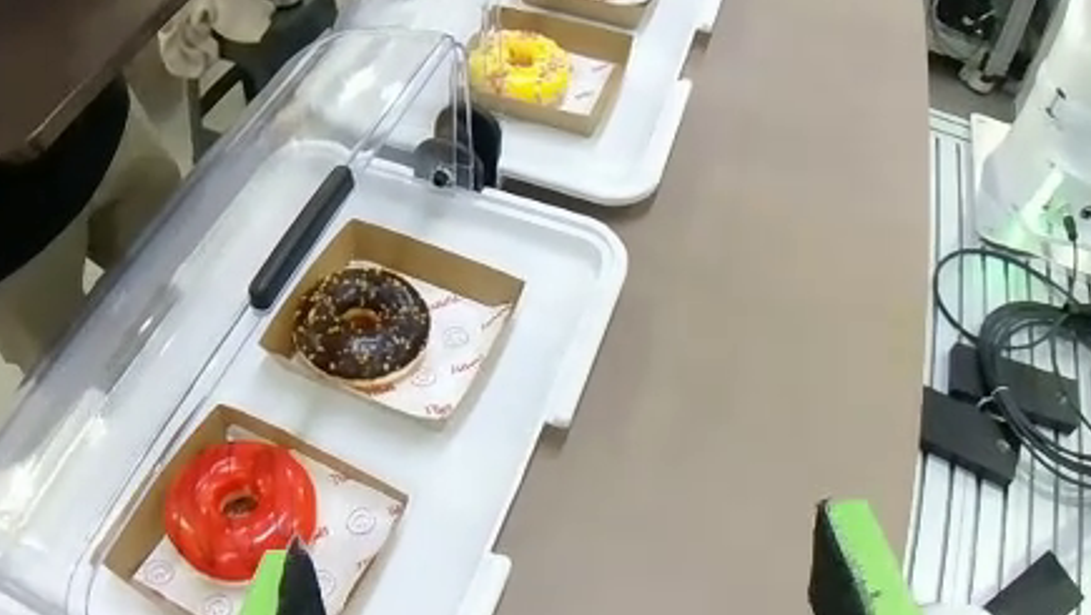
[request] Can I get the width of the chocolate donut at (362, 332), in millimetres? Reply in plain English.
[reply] The chocolate donut at (362, 332) has a width of 91 mm.
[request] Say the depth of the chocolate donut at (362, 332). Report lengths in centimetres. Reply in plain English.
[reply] Relative to the camera, the chocolate donut at (362, 332) sits at a depth of 60.2 cm.
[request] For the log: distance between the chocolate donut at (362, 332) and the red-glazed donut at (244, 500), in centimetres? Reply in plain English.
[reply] The distance from the chocolate donut at (362, 332) to the red-glazed donut at (244, 500) is 13.8 cm.
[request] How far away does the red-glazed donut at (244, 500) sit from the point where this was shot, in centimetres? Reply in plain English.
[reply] The red-glazed donut at (244, 500) appears at a camera distance of 53.4 cm.
